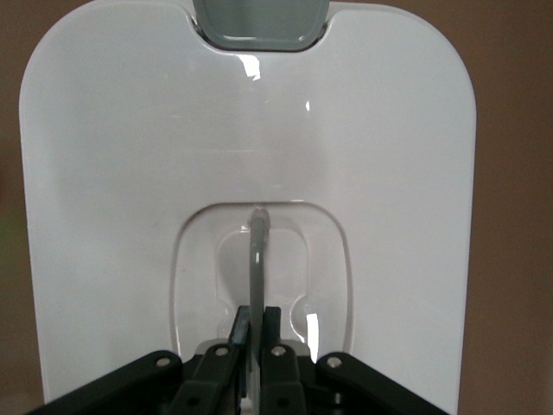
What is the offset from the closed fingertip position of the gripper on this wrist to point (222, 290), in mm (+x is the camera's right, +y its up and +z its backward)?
(-20, 19, -16)

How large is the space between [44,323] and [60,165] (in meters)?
0.080

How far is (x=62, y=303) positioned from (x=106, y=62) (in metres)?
0.120

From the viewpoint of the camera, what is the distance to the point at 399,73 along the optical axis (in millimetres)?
174

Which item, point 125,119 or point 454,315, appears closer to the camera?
point 125,119

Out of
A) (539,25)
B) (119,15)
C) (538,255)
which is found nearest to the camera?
(119,15)

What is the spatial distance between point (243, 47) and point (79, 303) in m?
0.152

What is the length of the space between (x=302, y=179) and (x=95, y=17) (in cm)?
12.4

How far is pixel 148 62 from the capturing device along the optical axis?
15.9 cm

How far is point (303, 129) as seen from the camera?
170mm

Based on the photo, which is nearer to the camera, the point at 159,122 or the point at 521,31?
the point at 159,122

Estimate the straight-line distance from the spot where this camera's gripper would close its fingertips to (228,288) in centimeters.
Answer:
3.1

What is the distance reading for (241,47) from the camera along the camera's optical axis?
0.528ft

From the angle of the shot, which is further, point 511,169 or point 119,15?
point 511,169

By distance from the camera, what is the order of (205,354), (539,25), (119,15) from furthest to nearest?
(539,25)
(119,15)
(205,354)

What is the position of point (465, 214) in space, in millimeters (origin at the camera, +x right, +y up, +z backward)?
(103, -2, -185)

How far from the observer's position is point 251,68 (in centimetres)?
16.3

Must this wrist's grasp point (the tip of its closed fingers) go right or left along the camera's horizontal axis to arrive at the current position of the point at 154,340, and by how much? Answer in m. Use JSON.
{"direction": "left", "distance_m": 0.056}

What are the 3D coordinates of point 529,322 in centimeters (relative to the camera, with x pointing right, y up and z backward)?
(38.1, -17.0, -50.6)

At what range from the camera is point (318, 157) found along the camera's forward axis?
173 mm

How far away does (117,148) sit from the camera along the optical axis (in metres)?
0.163

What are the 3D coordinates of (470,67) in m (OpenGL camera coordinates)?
(0.264, 0.198, -0.458)

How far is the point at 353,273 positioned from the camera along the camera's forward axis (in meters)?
0.183

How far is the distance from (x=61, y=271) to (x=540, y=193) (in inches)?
22.88

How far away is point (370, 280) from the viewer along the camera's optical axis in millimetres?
184

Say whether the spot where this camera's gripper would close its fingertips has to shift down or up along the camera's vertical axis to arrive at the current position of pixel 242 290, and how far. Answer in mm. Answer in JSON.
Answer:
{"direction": "up", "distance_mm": 20}

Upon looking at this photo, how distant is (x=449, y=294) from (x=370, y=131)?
0.336 feet
